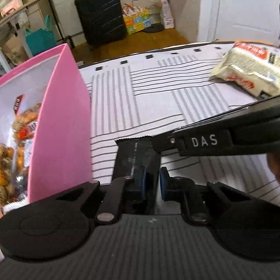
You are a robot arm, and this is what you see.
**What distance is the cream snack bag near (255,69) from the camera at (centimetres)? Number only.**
19.5

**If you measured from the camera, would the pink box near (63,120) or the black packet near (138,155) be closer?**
pink box

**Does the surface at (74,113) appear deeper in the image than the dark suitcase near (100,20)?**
No.

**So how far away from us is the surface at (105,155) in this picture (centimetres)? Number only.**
20.5

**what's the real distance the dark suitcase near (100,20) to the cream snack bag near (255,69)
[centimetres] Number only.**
129.2

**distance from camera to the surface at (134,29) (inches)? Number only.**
49.4

